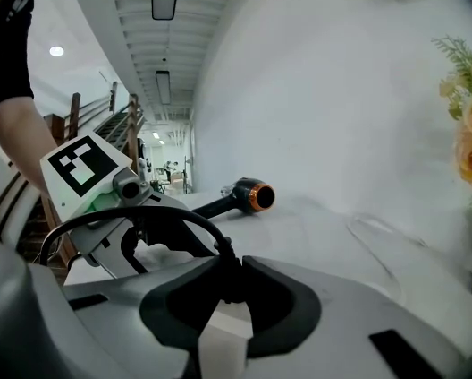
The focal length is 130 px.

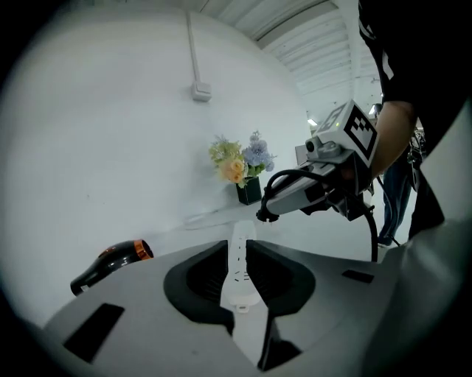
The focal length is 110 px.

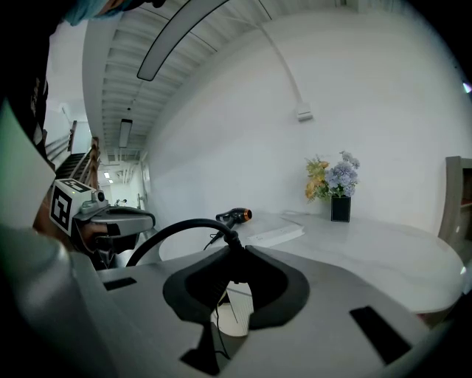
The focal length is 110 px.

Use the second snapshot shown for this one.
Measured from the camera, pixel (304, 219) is 31.2 cm away.
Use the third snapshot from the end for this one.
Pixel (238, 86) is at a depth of 79.4 cm.
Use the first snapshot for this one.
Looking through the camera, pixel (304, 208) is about 37.0 cm away.
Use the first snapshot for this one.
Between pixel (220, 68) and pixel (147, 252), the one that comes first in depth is pixel (147, 252).
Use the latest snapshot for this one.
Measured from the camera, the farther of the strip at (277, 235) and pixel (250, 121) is pixel (250, 121).
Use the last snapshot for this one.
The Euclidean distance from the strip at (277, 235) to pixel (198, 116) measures 134.2 cm.
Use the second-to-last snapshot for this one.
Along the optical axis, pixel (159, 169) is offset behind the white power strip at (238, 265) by 21.7 cm.
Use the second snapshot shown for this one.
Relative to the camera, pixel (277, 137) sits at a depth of 90.0 cm.
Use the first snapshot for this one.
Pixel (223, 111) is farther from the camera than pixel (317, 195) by 69.0 cm.
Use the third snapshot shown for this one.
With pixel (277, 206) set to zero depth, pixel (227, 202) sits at 25.7 cm.
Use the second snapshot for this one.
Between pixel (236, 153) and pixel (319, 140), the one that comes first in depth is pixel (319, 140).
